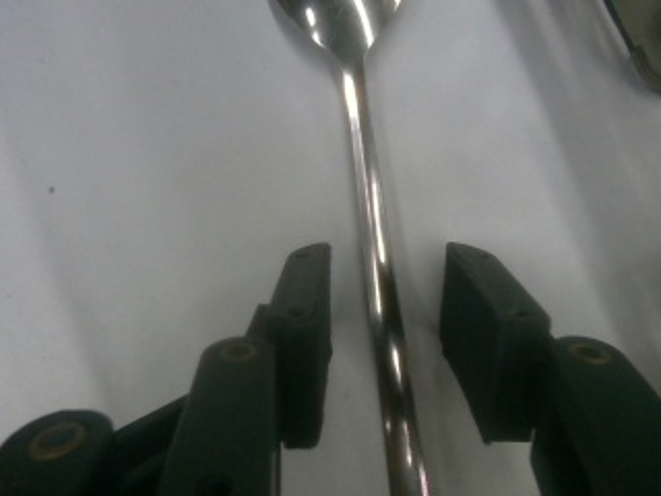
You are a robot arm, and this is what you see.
<question>i need the depth for the spot at 339,476
Report lengths in cm. Round it. Spell it out.</question>
<answer>eleven centimetres</answer>
<question>Does the gap between the lens and the spot at 337,432 exceed 20 centimetres?</question>
<answer>no</answer>
<question>So how far is the spot at 139,79 from the spot at 93,199, in cm? Round it. Spell it out.</question>
<answer>three centimetres</answer>
<question>distance from camera to the spot at 65,306, in cm? Round it. Spell it out.</question>
<answer>twelve centimetres</answer>
